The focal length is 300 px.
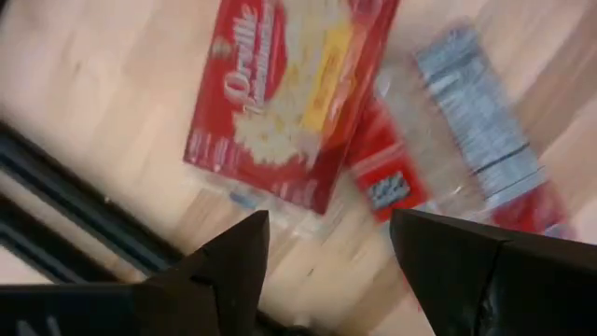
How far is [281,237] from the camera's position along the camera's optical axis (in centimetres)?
20.9

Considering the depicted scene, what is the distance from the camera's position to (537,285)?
0.156ft

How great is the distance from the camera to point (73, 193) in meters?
0.215

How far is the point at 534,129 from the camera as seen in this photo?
188mm

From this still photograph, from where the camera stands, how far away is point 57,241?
22.2 cm

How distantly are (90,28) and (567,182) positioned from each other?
333mm

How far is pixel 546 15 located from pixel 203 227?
25.7 cm

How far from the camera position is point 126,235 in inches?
8.37

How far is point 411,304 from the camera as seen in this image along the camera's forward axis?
0.205 meters

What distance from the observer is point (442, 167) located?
195 millimetres

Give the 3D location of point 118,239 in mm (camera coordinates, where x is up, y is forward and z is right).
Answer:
(-48, 213, -130)

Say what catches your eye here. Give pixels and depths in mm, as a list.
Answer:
- blue-grey panel (471, 140): 192 mm

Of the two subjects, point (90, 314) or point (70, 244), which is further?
point (70, 244)

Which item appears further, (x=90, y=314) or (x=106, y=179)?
(x=106, y=179)

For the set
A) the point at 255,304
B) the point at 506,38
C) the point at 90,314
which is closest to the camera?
the point at 90,314

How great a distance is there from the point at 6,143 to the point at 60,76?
0.063 metres

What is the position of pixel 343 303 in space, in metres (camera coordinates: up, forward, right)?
(-0.092, 0.209, 0.030)

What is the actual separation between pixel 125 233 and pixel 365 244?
168 mm
